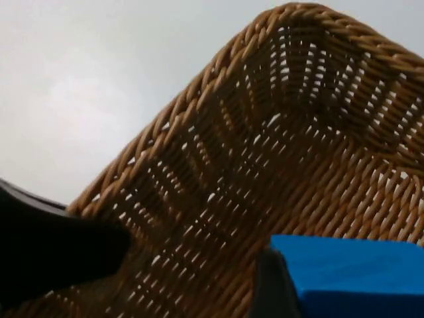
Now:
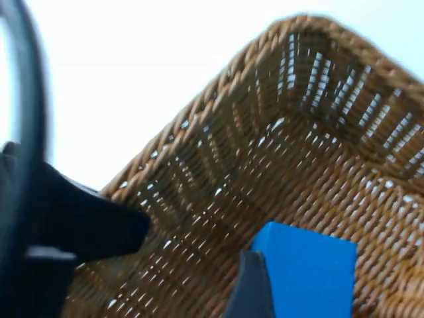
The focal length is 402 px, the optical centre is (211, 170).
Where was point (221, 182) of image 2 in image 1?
[214, 186]
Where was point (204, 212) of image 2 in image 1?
[196, 221]
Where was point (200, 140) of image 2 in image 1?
[185, 142]
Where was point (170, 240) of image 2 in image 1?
[159, 255]
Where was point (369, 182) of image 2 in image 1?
[381, 174]
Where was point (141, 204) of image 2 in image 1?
[119, 217]
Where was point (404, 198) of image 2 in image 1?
[422, 189]
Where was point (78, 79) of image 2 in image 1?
[59, 84]
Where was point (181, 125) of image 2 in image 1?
[162, 127]
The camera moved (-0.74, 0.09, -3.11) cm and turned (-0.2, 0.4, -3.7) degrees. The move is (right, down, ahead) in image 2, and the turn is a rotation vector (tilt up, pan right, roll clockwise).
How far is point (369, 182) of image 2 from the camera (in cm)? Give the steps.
In image 1: (381, 174)
Lens distortion: small
Corrected for the turn = (381, 174) rotated by (0.2, -0.4, 3.7) degrees = (377, 183)
Disparity in x = 377 − 369 = 8 px, too small to triangulate
Estimated depth ≈ 31.0 cm
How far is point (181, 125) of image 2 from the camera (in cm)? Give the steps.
In image 1: (162, 127)
Lens distortion: small
Corrected for the turn = (162, 127) rotated by (0.2, -0.4, 3.7) degrees = (162, 122)
Disparity in x = 162 − 181 = -19 px
Pixels from centre = 162 − 211 = -49 px
Depth = (focal length × move right − pixels from centre × move ahead) ÷ disparity = (402 × (-0.74) − (-49) × (-3.11)) ÷ (-19) = (-297.48 − 152.39) ÷ (-19) = -449.87 ÷ (-19) = 23.7 cm
